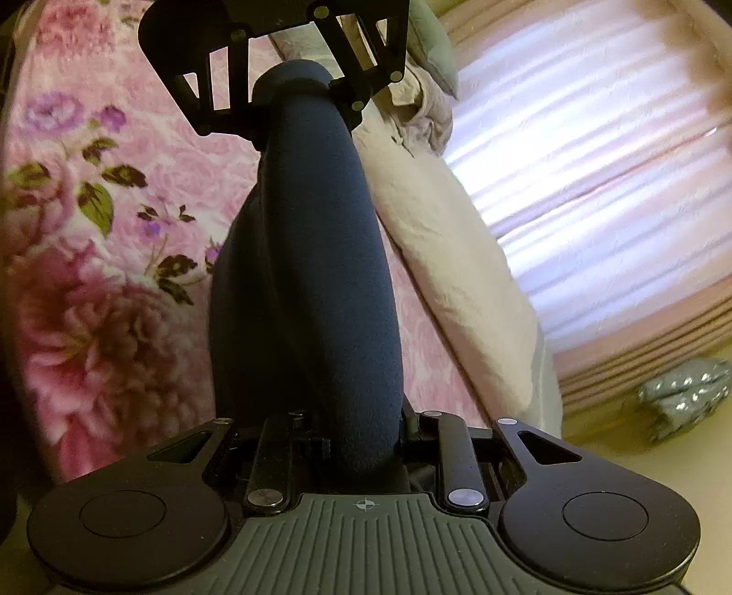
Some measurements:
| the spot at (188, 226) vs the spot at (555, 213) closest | the spot at (188, 226) |
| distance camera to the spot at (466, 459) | 7.1 centimeters |
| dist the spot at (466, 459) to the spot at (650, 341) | 204.4 centimeters |
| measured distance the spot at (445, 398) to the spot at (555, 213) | 141.8 centimeters |
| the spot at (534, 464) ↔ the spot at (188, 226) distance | 44.2 centimeters |
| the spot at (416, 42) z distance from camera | 85.9 centimeters |
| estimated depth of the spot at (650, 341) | 141.1 centimeters |
